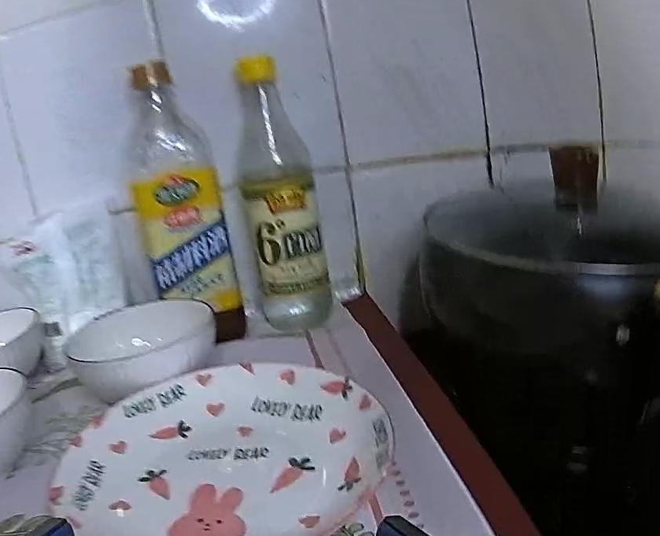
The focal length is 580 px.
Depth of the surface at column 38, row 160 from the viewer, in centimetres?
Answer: It's about 50.8cm away.
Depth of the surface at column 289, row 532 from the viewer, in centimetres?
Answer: It's about 28.5cm away.
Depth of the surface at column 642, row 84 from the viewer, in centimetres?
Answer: It's about 60.9cm away.
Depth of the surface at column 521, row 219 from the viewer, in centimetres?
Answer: It's about 42.7cm away.
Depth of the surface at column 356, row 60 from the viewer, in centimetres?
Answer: It's about 54.7cm away.
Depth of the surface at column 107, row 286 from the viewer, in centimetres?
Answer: It's about 51.9cm away.
